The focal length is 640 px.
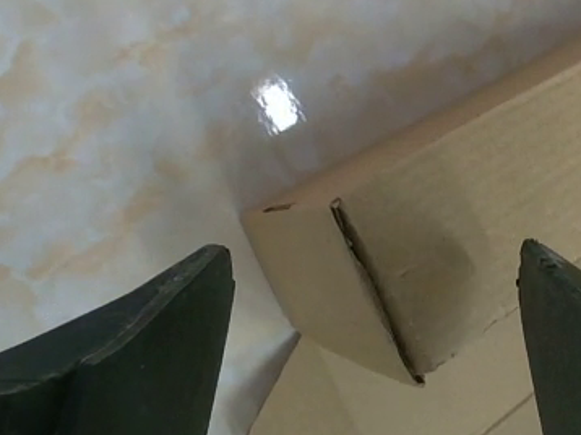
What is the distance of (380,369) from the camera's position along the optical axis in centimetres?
17.5

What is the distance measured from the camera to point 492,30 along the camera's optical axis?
0.270 m

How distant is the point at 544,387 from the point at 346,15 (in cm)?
17.0

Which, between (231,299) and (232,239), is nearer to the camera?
(231,299)

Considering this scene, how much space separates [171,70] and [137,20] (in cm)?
2.0

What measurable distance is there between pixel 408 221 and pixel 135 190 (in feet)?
0.352

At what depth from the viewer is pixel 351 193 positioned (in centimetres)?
15.2

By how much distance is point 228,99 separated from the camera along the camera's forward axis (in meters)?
0.232

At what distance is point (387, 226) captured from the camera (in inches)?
6.02

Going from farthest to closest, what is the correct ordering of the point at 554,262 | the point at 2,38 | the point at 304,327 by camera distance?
the point at 304,327
the point at 2,38
the point at 554,262

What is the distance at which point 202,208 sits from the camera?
0.762ft

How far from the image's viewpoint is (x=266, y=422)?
24.2 cm

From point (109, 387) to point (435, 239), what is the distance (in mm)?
93

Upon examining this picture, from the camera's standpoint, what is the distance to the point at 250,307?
0.793 ft

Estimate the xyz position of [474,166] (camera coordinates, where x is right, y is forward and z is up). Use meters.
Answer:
(0.048, 0.161, 0.013)

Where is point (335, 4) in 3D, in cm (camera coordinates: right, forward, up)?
(1.7, 24.3, 8.3)

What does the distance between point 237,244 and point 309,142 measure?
0.047 m

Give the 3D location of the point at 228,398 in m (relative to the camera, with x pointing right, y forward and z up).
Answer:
(-0.022, 0.242, -0.066)

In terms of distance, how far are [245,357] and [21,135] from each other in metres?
0.109

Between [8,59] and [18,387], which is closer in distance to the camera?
[18,387]

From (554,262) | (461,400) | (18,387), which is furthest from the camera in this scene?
(461,400)

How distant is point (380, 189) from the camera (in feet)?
0.503

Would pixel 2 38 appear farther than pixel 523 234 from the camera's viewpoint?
Yes
